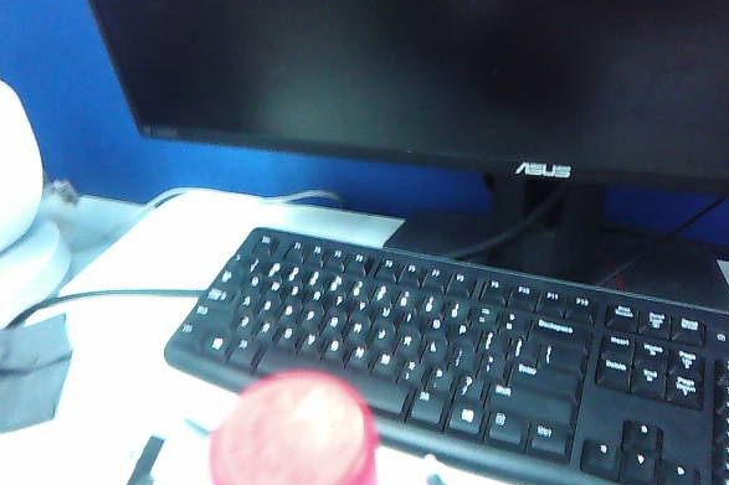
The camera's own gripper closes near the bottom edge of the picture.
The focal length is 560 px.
How far left or right should I steer the arm to line up with the black keyboard at (590, 395)? Report lengths in millimeters. Answer in JSON. Count right as positive. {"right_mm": 153}
how far is the black keyboard at (590, 395) in front of gripper along the direction its pointing
Report lengths in millimeters. Answer in JSON. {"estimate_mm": 190}
